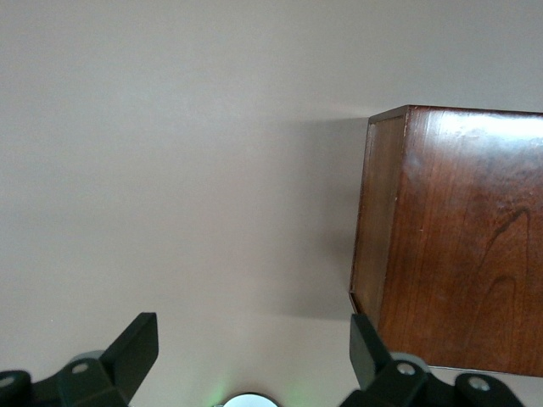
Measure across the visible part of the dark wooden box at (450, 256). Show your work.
Real size ≈ 33.7 cm
Opposite edges: (444, 365), (460, 108)
Size in pixels = √((460 - 444)² + (365 - 108)²) = 257 px
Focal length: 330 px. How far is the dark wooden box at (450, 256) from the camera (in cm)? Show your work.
Depth = focal length · real size / size in pixels = 330 · 33.7 / 257 = 43.3 cm
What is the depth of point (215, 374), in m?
0.714
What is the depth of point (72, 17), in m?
0.591
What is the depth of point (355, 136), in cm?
60.1
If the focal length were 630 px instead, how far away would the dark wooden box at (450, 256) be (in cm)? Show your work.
Depth = focal length · real size / size in pixels = 630 · 33.7 / 257 = 82.6 cm
